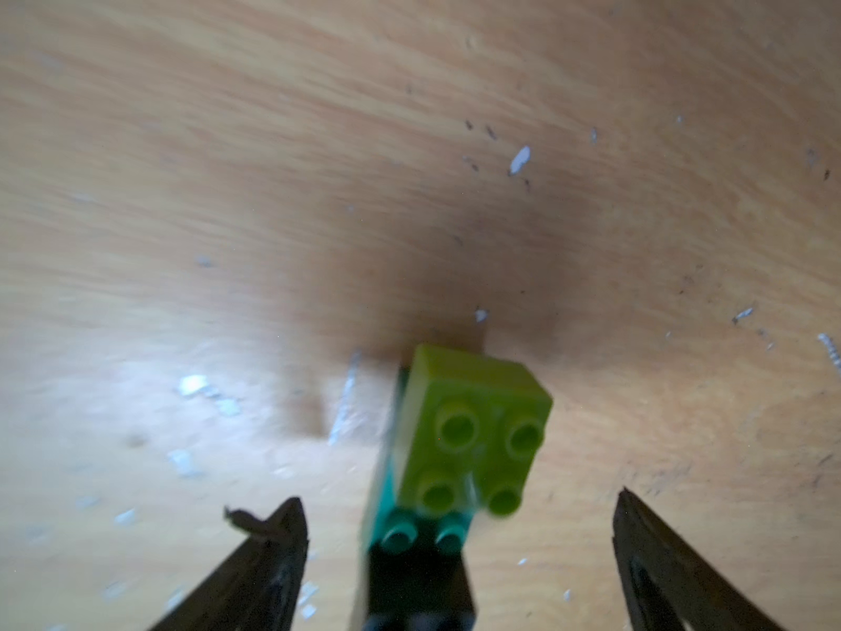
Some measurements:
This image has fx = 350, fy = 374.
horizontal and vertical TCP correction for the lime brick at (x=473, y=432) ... 0cm to the right, 3cm up.
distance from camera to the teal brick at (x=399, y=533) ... 10cm.
